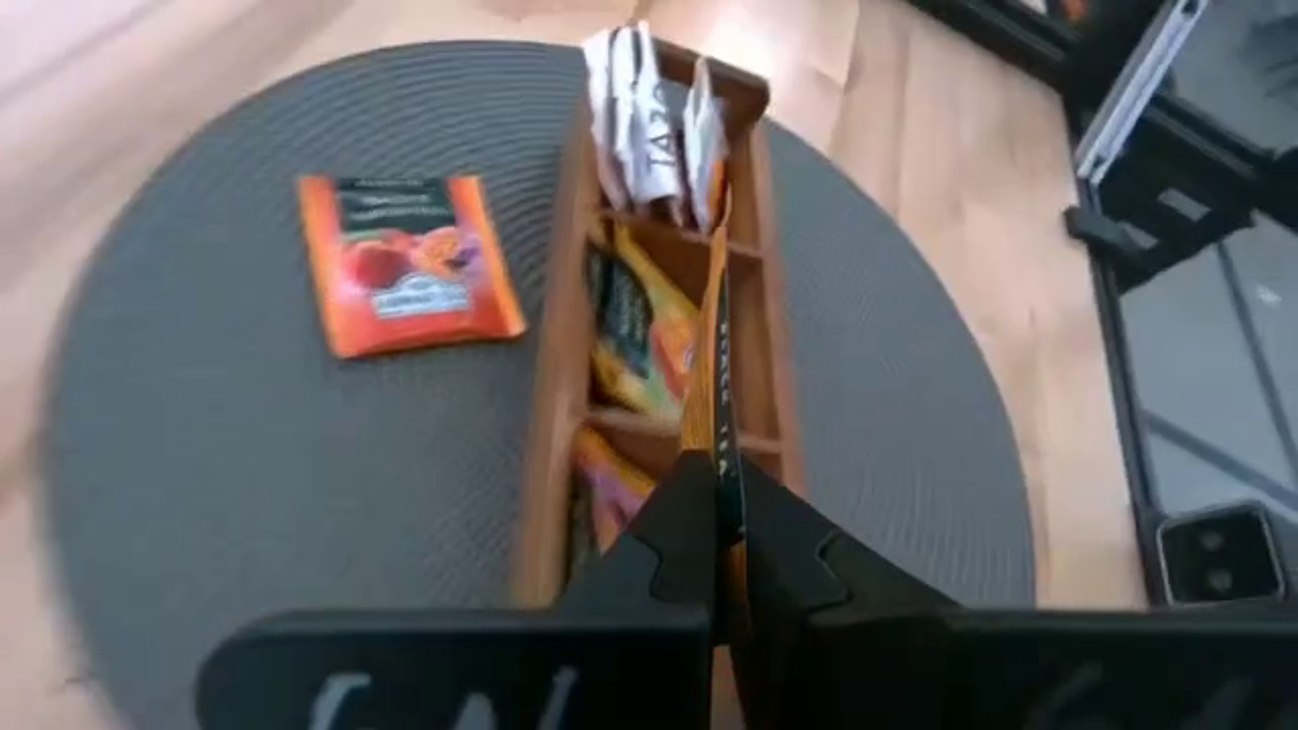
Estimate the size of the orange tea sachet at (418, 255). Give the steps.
Actual size ~ 6.6 cm
Edges: (312, 269), (497, 246)
Apparent size = sqrt((497 - 312)**2 + (269 - 246)**2) = 186 px
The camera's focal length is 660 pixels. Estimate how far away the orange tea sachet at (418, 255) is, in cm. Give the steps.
Distance = focal length * actual size / apparent size = 660 * 6.6 / 186 = 23.4 cm
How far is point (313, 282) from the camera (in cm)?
22.5
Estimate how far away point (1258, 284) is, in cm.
249.7
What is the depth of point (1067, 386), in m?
0.358
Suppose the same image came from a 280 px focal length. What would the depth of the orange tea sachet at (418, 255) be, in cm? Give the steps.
Distance = focal length * actual size / apparent size = 280 * 6.6 / 186 = 9.9 cm
